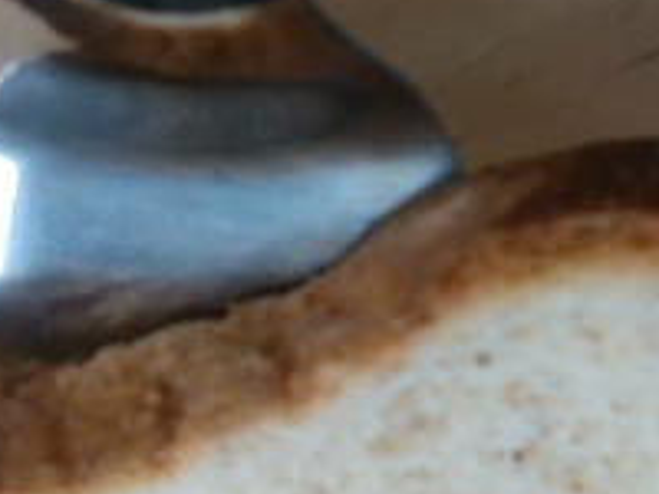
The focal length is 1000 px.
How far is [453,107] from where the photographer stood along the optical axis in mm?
129

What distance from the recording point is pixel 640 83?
130 millimetres

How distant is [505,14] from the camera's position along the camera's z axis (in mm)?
124

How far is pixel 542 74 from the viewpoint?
0.128 m

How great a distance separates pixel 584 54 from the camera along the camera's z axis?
127 millimetres

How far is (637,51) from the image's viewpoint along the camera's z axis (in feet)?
0.420

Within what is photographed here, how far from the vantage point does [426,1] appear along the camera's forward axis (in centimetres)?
12.2

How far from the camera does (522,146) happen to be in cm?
13.3
